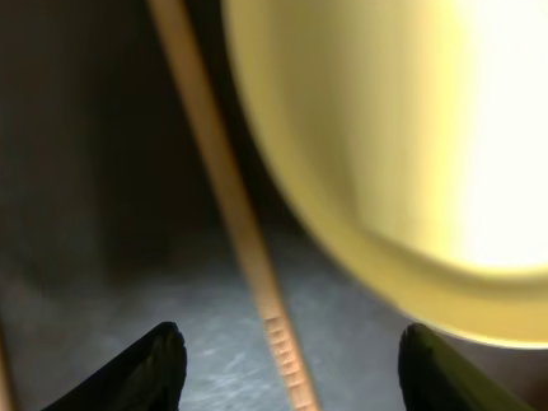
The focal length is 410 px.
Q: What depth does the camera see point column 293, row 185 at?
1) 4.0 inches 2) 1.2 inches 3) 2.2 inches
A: 1)
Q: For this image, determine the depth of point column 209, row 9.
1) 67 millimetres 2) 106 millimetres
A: 2)
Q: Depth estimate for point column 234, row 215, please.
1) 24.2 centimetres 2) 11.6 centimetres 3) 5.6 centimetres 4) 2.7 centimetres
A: 2)
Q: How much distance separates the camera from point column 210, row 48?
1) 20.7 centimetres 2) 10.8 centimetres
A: 2)
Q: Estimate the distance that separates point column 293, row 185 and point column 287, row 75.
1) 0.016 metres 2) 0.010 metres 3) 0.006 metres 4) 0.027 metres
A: 4)
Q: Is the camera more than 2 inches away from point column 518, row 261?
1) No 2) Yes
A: 2)
